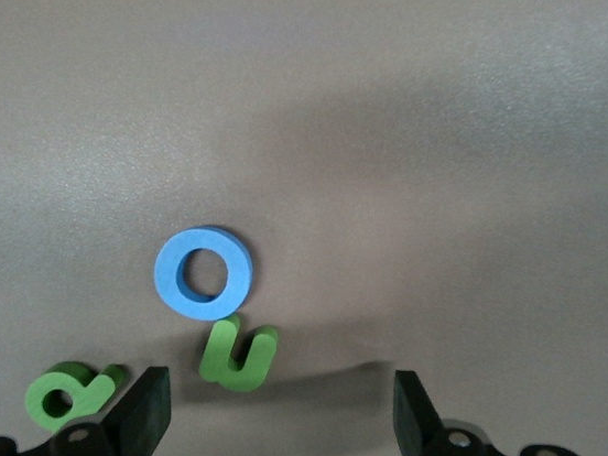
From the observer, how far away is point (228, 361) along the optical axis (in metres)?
0.149

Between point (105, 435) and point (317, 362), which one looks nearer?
point (105, 435)

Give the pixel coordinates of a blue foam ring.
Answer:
(202,272)

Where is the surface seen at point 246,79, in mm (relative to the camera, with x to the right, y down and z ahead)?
(-19, -49, 141)

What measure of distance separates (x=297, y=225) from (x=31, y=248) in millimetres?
95

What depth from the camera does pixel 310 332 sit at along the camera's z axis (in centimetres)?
15.4

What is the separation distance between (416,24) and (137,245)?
12.0cm

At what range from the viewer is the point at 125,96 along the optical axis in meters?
0.143

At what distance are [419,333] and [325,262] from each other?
43mm

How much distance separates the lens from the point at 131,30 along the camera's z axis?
139 millimetres

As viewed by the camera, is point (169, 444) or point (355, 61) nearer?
point (355, 61)

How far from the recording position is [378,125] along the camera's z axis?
142 mm

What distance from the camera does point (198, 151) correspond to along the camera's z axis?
0.476ft

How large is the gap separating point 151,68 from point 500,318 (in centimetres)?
14.8

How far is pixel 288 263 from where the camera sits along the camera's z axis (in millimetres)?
150

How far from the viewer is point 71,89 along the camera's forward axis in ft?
0.469

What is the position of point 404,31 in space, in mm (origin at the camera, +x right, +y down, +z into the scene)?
(33, -64, 138)

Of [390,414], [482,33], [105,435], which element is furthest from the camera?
[390,414]
